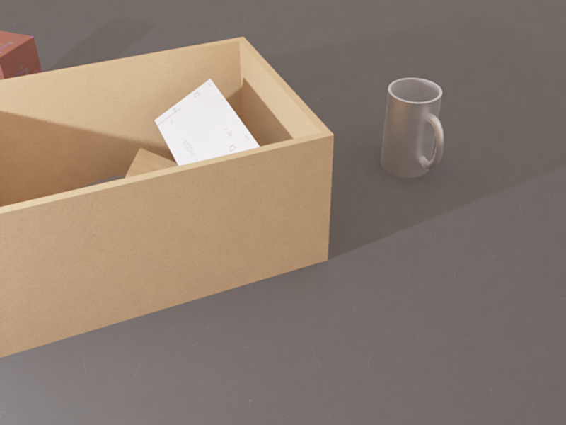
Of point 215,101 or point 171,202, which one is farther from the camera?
point 215,101

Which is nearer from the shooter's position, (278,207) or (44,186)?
(278,207)

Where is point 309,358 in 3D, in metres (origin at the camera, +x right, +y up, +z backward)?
(0.026, -0.145, -0.667)

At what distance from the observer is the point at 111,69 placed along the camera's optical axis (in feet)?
2.653

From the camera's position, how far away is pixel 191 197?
0.649 metres

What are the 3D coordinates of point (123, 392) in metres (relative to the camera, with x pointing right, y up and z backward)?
(-0.152, -0.170, -0.637)

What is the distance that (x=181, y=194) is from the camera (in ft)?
2.109

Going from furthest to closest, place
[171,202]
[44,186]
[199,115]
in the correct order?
1. [44,186]
2. [199,115]
3. [171,202]

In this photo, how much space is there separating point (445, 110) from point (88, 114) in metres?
0.544

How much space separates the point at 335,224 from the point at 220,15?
692mm

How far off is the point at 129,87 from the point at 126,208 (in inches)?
10.15

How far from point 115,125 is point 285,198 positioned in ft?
0.925

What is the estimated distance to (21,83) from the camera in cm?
77.5

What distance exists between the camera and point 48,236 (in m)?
0.611

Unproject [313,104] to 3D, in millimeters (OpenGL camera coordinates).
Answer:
(48, 172, -1068)

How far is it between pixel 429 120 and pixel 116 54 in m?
0.633

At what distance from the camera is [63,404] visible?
627 millimetres

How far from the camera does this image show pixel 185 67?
846 millimetres

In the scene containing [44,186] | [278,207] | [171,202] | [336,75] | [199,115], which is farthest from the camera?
[336,75]

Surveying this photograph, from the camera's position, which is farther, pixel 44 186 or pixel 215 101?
pixel 44 186

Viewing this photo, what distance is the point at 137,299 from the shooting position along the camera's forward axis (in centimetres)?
69.8

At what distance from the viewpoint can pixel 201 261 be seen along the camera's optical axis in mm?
704

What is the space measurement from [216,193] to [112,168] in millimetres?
282
